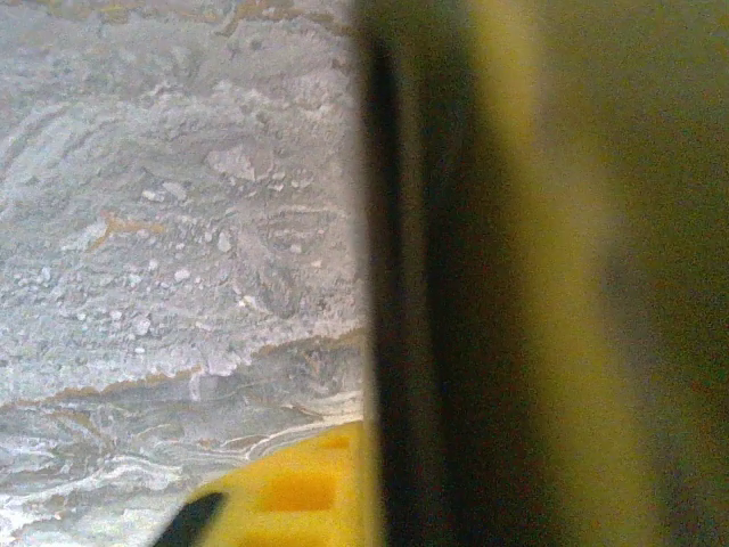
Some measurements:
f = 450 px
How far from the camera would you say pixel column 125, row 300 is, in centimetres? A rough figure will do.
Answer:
12
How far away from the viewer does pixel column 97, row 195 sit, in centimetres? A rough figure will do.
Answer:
11
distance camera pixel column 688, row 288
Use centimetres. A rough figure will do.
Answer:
13
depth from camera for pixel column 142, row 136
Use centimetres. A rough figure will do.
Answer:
10
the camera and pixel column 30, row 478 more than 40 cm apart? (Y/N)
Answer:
N
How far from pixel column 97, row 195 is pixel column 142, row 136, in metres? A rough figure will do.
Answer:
0.02
